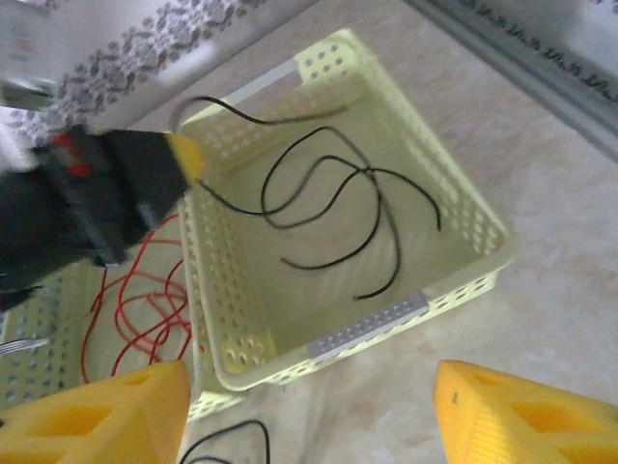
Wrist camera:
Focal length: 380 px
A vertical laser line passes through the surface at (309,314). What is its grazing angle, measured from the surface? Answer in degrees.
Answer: 89°.
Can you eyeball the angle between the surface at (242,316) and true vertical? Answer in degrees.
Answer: 3°.
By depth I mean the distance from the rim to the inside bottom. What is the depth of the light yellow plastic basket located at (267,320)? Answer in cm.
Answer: 8.0 cm.
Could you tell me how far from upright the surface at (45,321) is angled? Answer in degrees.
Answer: 3°.
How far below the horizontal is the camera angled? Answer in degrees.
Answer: 54°.
